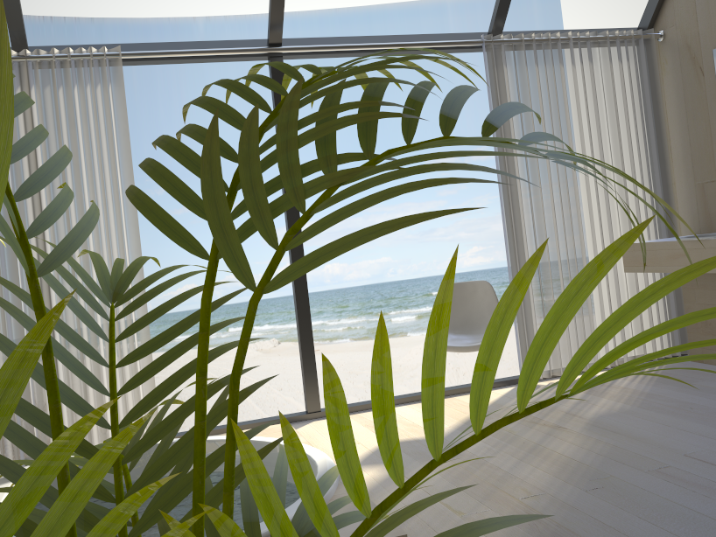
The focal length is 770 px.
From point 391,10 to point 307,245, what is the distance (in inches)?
191

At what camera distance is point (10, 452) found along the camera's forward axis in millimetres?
3833

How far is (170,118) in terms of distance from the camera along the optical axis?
14.1 m

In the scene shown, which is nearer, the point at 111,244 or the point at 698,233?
the point at 111,244

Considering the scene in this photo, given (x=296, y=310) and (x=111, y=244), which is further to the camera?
(x=296, y=310)

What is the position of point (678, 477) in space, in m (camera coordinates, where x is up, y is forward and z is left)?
(-0.74, 2.80, -1.13)

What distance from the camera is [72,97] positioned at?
3874 mm

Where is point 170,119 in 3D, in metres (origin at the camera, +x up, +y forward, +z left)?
(2.76, 14.14, 3.47)

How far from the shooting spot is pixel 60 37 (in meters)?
13.4

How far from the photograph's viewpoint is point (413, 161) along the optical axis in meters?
0.57

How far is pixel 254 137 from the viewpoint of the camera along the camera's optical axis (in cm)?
65

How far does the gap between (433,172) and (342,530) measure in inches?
511

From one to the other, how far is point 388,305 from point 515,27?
5902 mm

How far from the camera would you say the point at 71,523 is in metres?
0.43

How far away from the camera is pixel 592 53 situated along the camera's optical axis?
4797 millimetres

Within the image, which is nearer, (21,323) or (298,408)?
(21,323)

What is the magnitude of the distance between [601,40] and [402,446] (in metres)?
2.85

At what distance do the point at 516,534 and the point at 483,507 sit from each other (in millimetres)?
271

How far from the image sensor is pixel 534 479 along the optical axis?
2.94 m

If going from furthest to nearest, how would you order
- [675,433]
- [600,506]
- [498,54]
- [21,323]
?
[498,54]
[675,433]
[600,506]
[21,323]

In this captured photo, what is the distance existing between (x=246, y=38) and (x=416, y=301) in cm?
598

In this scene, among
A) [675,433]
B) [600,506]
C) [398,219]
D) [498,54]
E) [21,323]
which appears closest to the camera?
[398,219]

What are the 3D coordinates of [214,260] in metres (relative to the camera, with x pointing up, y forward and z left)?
(0.01, 0.64, 0.12)
